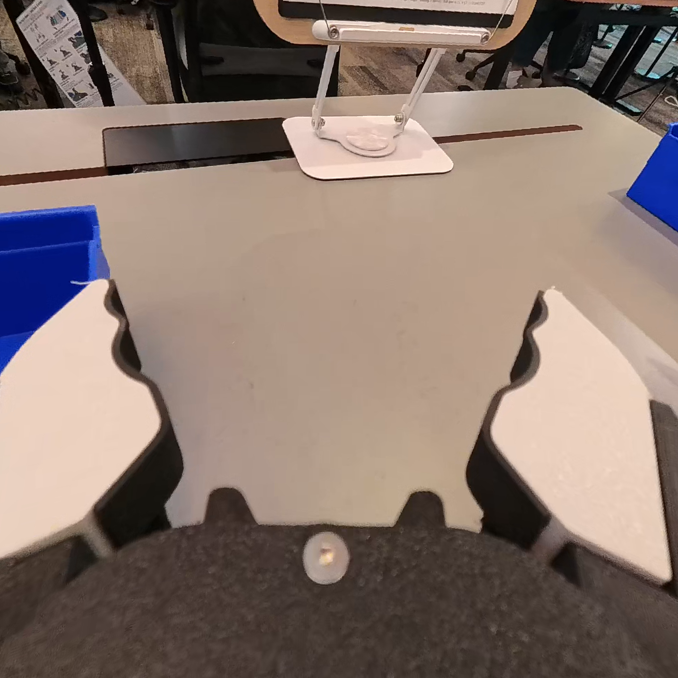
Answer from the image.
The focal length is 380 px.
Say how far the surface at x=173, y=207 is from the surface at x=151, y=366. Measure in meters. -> about 0.198 meters
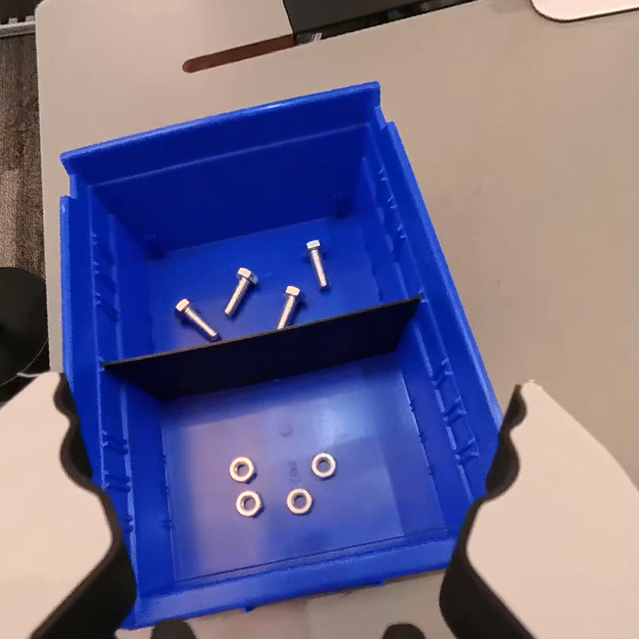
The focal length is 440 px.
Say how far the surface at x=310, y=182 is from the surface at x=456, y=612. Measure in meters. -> about 0.333 meters
